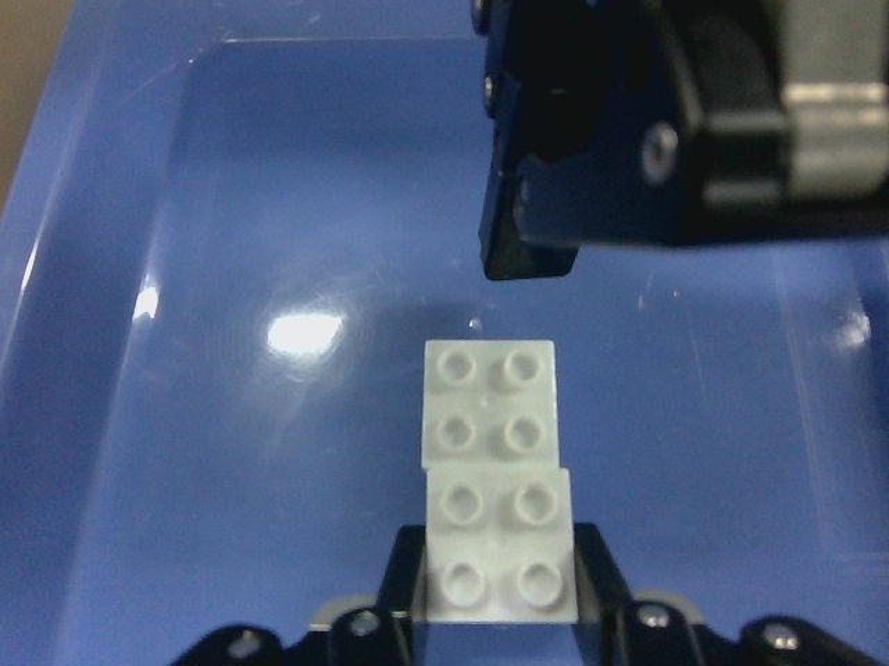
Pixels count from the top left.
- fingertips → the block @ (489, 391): 4.4 cm
